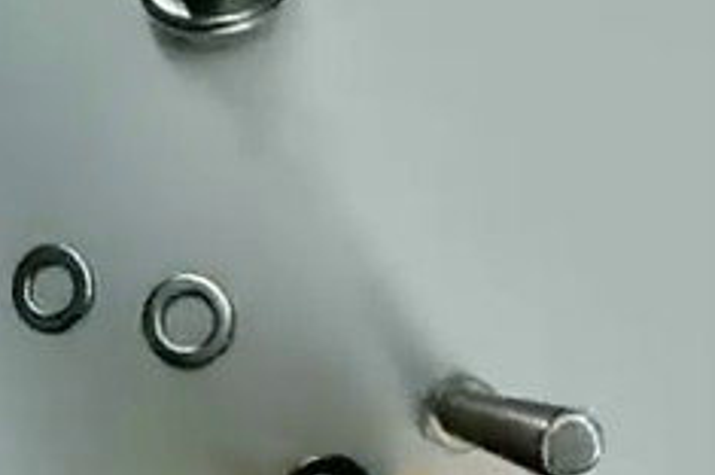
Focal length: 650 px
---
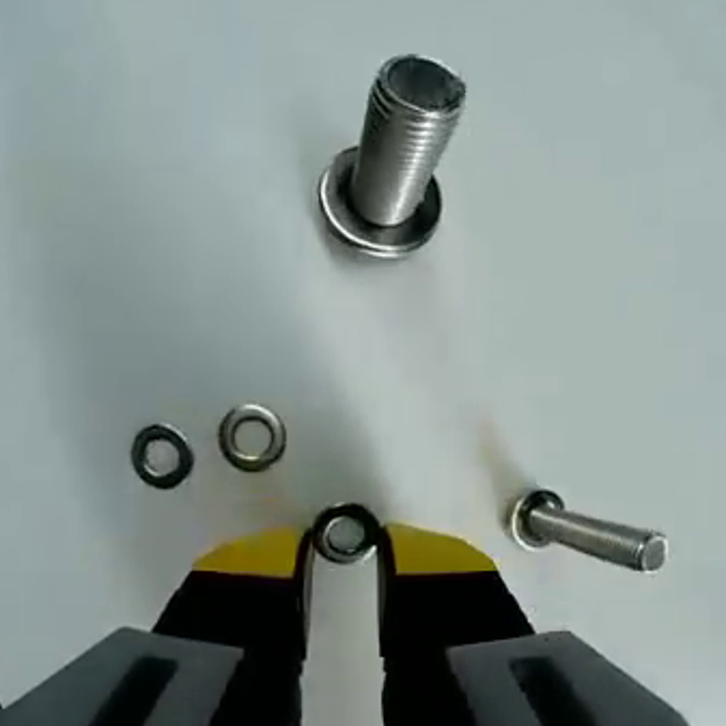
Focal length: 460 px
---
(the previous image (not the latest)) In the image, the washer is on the left.
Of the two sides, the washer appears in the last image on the left.
